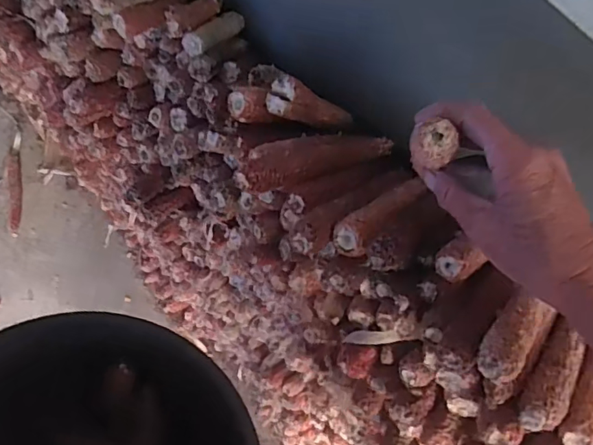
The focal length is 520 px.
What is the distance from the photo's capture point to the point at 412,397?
0.449 metres

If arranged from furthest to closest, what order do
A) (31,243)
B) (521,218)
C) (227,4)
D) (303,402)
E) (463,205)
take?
1. (31,243)
2. (303,402)
3. (227,4)
4. (463,205)
5. (521,218)

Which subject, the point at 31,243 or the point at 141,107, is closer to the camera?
the point at 141,107

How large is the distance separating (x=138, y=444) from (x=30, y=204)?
3.356 feet

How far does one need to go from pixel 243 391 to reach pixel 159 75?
0.759 m

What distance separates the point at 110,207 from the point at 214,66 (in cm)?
57.3

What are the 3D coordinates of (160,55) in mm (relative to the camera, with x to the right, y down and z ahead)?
(-174, -214, 667)

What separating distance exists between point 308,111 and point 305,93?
0.064 ft

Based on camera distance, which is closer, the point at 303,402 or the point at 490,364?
the point at 490,364

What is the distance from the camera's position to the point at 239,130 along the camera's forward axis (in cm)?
50.0

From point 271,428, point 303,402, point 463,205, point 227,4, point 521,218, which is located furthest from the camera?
point 271,428

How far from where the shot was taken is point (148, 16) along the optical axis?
60.8 centimetres

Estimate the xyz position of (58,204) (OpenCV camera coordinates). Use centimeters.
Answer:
(-60.4, -4.4, 131.8)

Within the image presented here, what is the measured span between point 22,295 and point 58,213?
0.215 meters

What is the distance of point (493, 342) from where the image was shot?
35.7cm

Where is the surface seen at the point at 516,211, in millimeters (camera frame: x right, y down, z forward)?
(123, -6, 290)

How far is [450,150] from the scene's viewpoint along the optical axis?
31.2 centimetres

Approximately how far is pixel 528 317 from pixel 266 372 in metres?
0.648

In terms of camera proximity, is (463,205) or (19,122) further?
(19,122)

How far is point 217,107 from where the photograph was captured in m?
0.495

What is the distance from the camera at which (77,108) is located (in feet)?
2.244

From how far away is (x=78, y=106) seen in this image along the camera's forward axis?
68.4 cm

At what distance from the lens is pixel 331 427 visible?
90.6 cm
